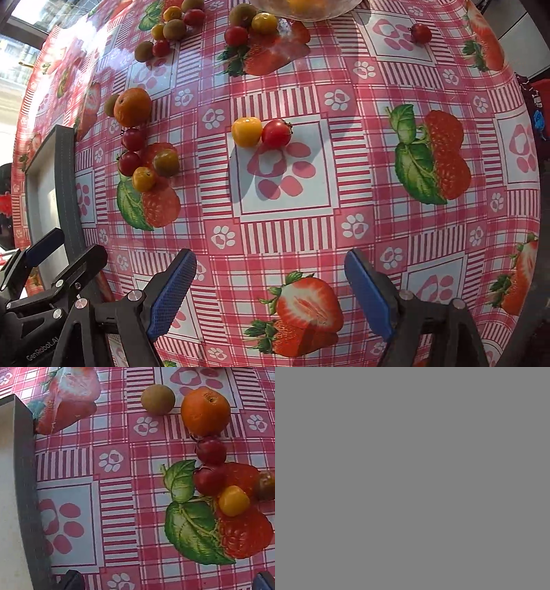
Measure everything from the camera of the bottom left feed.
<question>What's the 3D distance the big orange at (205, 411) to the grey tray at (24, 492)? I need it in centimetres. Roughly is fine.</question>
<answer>About 14 centimeters</answer>
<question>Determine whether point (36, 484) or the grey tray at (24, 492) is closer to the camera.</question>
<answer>The grey tray at (24, 492)</answer>
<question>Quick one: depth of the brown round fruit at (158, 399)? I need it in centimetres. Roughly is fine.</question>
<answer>About 17 centimeters</answer>
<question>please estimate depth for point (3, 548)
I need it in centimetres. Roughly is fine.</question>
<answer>About 17 centimeters</answer>
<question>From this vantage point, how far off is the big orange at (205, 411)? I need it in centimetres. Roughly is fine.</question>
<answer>About 16 centimeters</answer>
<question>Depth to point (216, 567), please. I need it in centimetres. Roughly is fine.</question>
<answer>About 15 centimeters</answer>
